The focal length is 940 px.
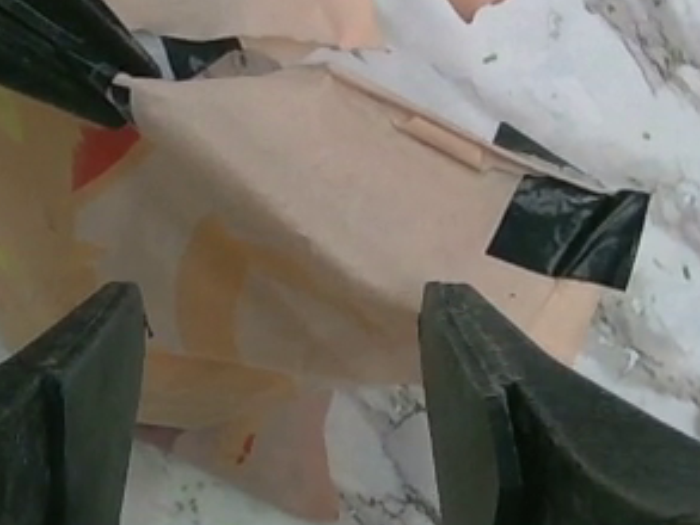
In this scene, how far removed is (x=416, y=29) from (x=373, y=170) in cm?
22.3

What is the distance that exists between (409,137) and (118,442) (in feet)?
0.238

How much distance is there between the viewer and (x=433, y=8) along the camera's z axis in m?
0.373

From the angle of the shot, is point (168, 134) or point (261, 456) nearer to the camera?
point (168, 134)

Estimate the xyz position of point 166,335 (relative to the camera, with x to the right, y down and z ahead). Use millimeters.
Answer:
(-41, 16, 212)

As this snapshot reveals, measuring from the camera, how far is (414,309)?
160 millimetres

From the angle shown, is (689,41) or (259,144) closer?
(259,144)

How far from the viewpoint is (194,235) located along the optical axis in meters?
0.188

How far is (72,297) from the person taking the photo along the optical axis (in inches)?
8.95

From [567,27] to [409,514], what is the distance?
20.1cm

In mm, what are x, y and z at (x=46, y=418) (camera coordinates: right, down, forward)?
(-31, 16, 95)

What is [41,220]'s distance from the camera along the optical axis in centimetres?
21.9

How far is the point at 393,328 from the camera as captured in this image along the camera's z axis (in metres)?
0.169

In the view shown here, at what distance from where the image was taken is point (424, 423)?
32.7 cm

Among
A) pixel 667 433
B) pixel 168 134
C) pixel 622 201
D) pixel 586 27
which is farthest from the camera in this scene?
pixel 586 27

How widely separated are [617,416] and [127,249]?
13.4 centimetres

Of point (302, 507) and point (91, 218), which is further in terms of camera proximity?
point (302, 507)

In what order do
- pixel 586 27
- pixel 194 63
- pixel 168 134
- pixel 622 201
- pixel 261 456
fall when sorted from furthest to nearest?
pixel 586 27, pixel 261 456, pixel 194 63, pixel 622 201, pixel 168 134

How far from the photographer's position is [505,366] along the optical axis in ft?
0.350

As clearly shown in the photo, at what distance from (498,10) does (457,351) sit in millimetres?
288

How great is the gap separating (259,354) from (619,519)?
0.467 feet

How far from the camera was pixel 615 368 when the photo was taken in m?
0.343

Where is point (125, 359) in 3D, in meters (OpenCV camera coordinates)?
(-0.032, 0.014, 0.134)
